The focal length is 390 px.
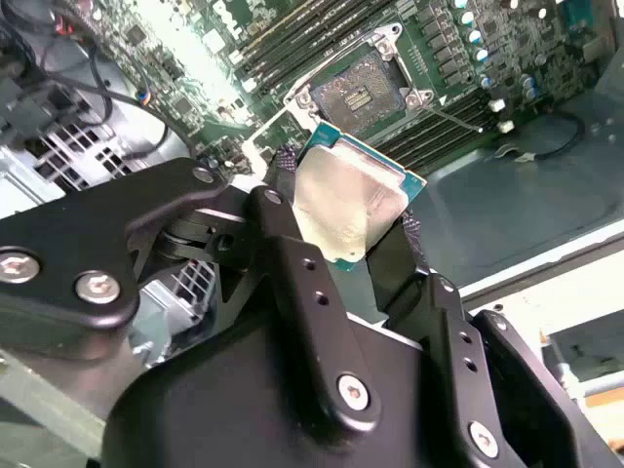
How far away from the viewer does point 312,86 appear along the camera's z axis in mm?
299

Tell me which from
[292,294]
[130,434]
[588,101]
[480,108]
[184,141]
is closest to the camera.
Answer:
[130,434]

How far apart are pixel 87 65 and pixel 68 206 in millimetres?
304

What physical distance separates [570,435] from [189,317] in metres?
0.289

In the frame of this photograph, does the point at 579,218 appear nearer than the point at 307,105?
Yes

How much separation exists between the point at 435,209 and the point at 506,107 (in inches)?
3.85

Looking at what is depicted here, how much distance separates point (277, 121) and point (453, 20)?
5.90 inches

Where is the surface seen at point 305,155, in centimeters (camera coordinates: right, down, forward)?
(-0.2, -2.7, 13.6)

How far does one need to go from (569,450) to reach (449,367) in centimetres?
2.9

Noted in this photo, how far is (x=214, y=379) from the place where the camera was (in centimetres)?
6.0

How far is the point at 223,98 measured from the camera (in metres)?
0.311

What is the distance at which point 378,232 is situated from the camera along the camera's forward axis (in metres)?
0.151

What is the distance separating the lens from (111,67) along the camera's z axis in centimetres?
31.2

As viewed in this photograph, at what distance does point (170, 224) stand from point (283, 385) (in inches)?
2.06

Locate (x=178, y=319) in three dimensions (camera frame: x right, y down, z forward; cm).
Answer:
(-11.0, 7.3, 32.4)

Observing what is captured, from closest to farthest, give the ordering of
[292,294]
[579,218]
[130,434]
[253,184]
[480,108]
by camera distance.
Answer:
[130,434] < [292,294] < [253,184] < [579,218] < [480,108]

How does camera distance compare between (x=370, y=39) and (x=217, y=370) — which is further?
(x=370, y=39)

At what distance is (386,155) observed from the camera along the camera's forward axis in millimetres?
333

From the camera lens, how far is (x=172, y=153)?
0.352 m

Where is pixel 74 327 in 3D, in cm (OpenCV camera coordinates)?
(-3.4, 1.4, 5.6)

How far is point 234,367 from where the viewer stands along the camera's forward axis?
0.208ft

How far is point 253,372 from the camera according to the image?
0.211 ft
